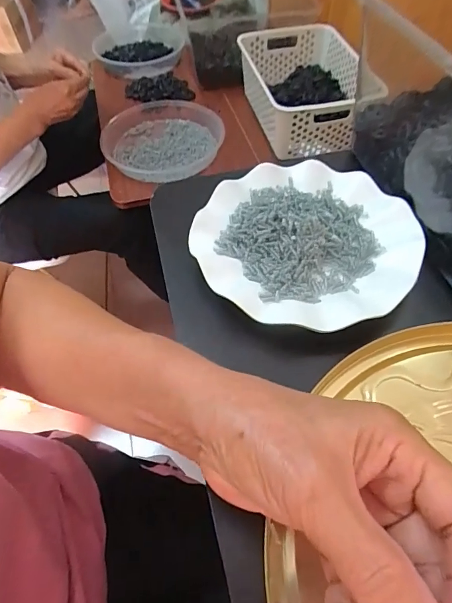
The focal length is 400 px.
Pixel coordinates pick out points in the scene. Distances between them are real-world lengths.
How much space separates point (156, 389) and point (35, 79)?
904 mm

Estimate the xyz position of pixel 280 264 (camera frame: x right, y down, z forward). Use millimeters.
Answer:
(45, -31, 330)

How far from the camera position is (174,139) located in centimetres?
82.9

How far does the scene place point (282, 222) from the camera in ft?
1.112

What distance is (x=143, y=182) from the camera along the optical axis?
75.0 cm

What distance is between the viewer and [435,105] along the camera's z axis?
1.241ft

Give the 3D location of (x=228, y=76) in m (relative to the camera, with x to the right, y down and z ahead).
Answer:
(0.007, -0.522, 0.930)

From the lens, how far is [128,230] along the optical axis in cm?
82.0

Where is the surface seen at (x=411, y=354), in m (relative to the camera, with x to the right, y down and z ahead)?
(0.135, 0.038, 0.293)

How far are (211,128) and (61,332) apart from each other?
2.345 ft

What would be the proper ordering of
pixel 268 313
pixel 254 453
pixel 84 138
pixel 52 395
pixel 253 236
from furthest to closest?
pixel 84 138 > pixel 253 236 > pixel 268 313 > pixel 52 395 > pixel 254 453

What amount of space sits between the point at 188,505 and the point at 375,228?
335 millimetres

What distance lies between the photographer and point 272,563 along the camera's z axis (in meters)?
0.228

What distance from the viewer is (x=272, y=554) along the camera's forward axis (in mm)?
229

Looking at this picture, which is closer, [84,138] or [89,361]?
[89,361]

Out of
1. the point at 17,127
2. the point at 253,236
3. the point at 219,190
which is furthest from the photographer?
the point at 17,127

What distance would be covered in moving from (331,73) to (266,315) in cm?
77.2

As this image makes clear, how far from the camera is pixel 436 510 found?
0.147 m

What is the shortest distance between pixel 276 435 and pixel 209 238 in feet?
0.713

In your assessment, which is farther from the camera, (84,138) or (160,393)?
(84,138)

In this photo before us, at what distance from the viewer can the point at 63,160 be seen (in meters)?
1.059

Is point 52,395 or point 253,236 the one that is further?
point 253,236

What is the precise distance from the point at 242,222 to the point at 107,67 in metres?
0.865
